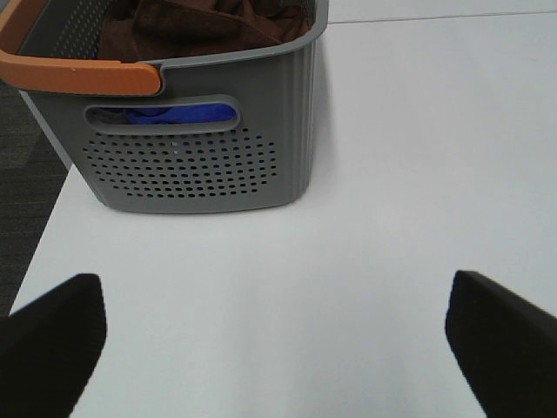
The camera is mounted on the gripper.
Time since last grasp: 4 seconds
1. How far from the camera would you say the dark brown towel at (204, 22) is? Report lengths in centimeters. A rough figure will do. Reply in plain English.
Close to 46 cm.
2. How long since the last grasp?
4 seconds
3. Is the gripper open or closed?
Wide open
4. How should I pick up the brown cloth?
Pinch a raised fold of the fabric and lift it straight up so it clears the rim.
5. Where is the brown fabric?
In the grey basket
6. Does the camera see the orange handle at (83, 74) from a shorter distance than point (135, 377)?
yep
